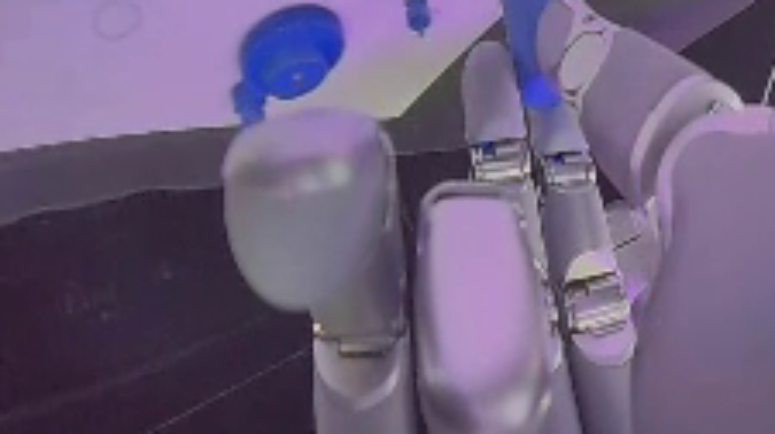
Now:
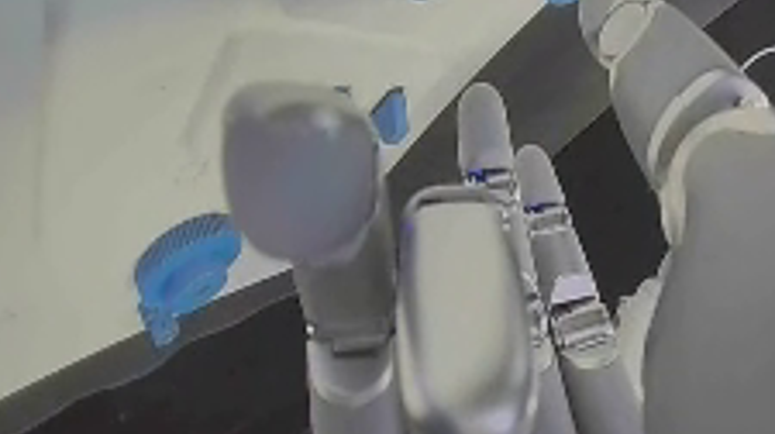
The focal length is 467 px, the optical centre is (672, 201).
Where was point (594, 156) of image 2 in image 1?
hidden
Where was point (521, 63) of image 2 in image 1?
out of view
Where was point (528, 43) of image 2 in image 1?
out of view
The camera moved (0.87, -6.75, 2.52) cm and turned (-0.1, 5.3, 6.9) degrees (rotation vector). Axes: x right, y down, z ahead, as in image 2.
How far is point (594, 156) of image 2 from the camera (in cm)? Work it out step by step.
In image 1: hidden, so can't triangulate
Estimated depth ≈ 74.4 cm
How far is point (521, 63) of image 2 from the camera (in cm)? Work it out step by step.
In image 1: out of view, so can't triangulate
Estimated depth ≈ 32.5 cm
